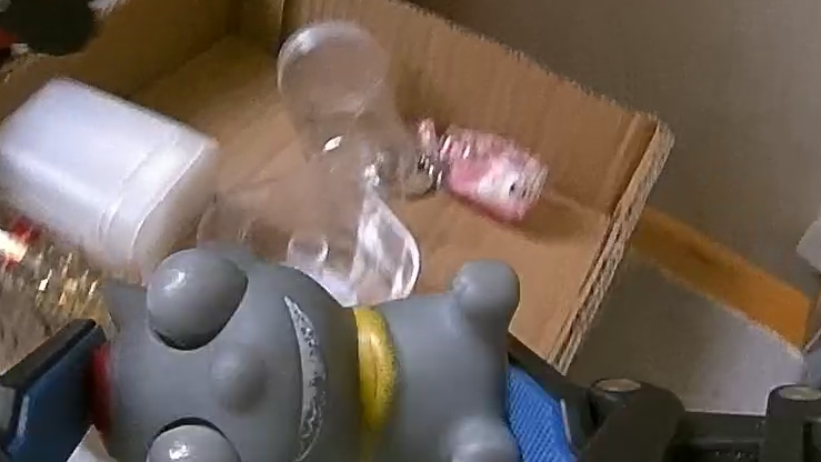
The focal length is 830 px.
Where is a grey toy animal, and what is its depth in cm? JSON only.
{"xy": [250, 395], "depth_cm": 10.9}
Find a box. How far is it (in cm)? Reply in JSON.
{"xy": [194, 40], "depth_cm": 45.3}
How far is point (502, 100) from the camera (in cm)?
40.4
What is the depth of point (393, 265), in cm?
29.9
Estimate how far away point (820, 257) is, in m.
0.80
